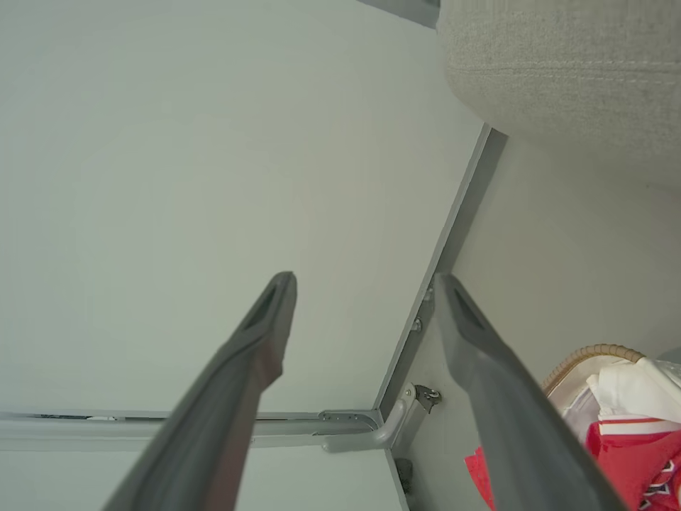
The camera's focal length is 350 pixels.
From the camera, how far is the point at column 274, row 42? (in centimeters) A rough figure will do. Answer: That's 55 centimeters.
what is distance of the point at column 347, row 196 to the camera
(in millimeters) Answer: Roughly 676 millimeters from the viewpoint.
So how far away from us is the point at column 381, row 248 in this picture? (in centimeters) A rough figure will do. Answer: Somewhere near 74 centimeters.
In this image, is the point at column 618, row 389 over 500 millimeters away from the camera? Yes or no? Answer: no
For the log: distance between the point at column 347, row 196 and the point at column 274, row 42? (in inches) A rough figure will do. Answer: Estimated: 11 inches.
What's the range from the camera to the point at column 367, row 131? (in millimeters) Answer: The camera is 624 millimeters from the point at column 367, row 131.
